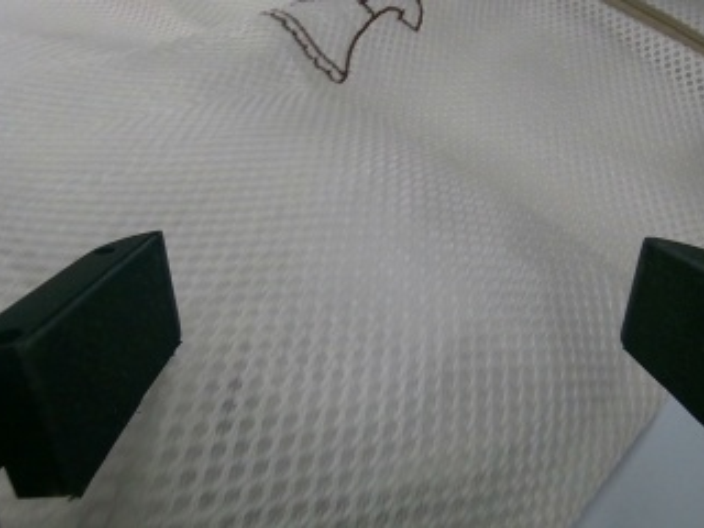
What is the true 3D distance from point (293, 67) to the drawing seen at (342, 34)? Use centimeters. Use a full sentence.

Taking depth into account, point (293, 67) and the drawing seen at (342, 34) are 3.4 cm apart.

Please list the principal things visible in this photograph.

White mesh fabric, brown line design, beige strip, dark gripper fingers, pale surface

how much further back is the drawing seen at (342, 34) compared to point (537, 262)
Use centimeters. Use a full sentence.

The additional distance from the camera to the drawing seen at (342, 34), beyond point (537, 262), is 7.0 cm.

farther from camera: point (293, 67) or point (661, 278)? Use a full sentence.

Of the two, point (293, 67) and point (661, 278), the farther is point (293, 67).

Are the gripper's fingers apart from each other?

Yes, they are apart.

Seen from the camera, which is farther off, point (447, 203) or point (555, 113)? Use a full sentence.

From the camera's viewpoint, the farther of point (447, 203) and point (555, 113) is point (555, 113).

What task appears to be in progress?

Possibly handling a mesh fabric item

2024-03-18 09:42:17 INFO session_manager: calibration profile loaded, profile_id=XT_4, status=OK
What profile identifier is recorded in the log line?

XT_4

